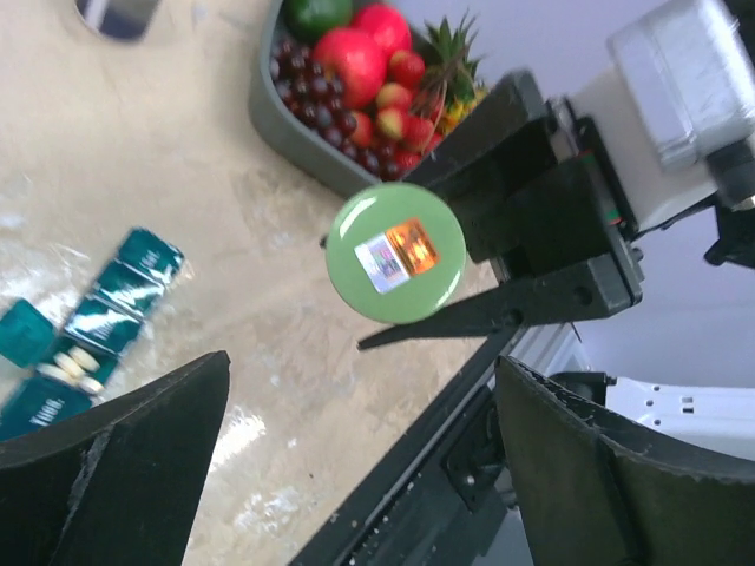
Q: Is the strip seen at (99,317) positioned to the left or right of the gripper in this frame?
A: left
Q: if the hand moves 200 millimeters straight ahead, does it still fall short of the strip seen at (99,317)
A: no
